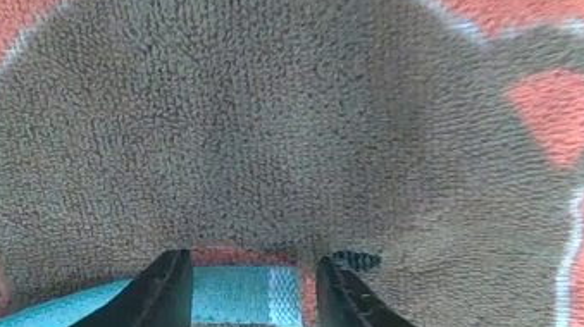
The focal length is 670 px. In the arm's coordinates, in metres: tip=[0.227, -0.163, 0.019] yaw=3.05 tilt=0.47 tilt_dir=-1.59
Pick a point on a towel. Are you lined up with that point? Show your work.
Towel: at (460, 33)
Spot straight below the gripper: (255, 261)
Offset right in the image ≈ 0.040 m
Offset up in the image ≈ 0.053 m
Image right, in the arm's axes = (cos(yaw), sin(yaw)) = (cos(3.05), sin(3.05)) = (-0.996, 0.091)
Image up, in the arm's axes = (-sin(yaw), cos(yaw)) = (-0.091, -0.996)
Move = offset right × image right + offset up × image up = 0.040 × (-0.996, 0.091) + 0.053 × (-0.091, -0.996) = (-0.045, -0.049) m
Goal = tip + move = (0.227, -0.163) + (-0.045, -0.049) = (0.182, -0.212) m
Length of the move = √((-0.045)² + (-0.049)²) = 0.067 m
Lined up (within 0.02 m)? 0.067 ≥ 0.02, so no
